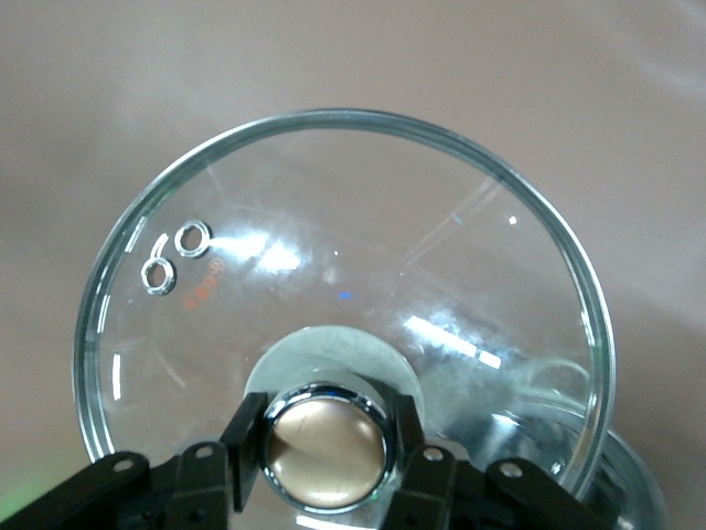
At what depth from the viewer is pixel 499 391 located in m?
0.199

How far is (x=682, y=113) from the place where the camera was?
0.432 metres

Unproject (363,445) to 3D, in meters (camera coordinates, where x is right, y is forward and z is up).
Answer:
(0.002, 0.130, -0.053)

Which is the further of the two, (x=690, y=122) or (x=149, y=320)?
(x=690, y=122)

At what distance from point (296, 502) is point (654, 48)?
52.6 cm

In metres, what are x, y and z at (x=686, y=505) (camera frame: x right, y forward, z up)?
(0.372, 0.480, -0.265)

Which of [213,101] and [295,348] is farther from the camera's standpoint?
[213,101]

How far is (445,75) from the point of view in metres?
0.447

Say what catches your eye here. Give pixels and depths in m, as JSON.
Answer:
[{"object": "lid", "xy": [342, 253], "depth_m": 0.195}]

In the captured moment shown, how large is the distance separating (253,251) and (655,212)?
0.446 m

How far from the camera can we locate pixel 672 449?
1.556ft

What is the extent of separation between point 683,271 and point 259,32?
52.0cm

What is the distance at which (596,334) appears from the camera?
0.173 meters

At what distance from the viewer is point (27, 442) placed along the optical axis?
1.754 feet

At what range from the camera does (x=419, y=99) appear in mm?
452

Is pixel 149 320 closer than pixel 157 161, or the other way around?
pixel 149 320

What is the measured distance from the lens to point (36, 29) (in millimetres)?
474

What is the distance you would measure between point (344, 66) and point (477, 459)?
0.403 m
